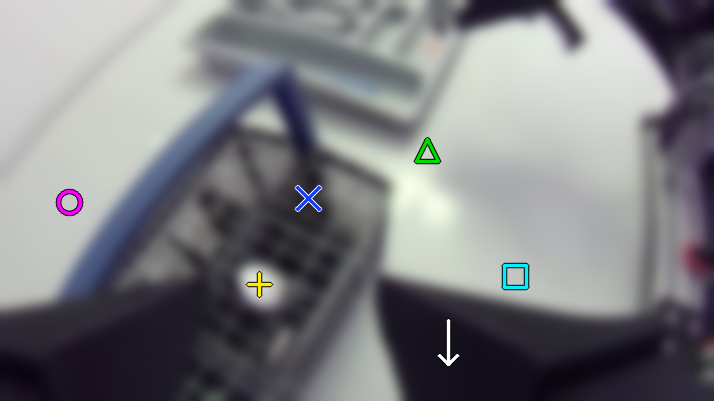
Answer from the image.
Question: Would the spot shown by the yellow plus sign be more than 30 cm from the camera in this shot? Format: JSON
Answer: {"estimate": false}

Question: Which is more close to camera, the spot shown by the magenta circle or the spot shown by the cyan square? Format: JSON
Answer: {"estimate": "spot shown by the cyan square"}

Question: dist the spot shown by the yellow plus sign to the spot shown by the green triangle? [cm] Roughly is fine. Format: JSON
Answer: {"estimate_cm": 29}

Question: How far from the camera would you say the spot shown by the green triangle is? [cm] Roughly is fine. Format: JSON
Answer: {"estimate_cm": 43}

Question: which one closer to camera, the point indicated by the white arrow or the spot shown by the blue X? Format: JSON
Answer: {"estimate": "point indicated by the white arrow"}

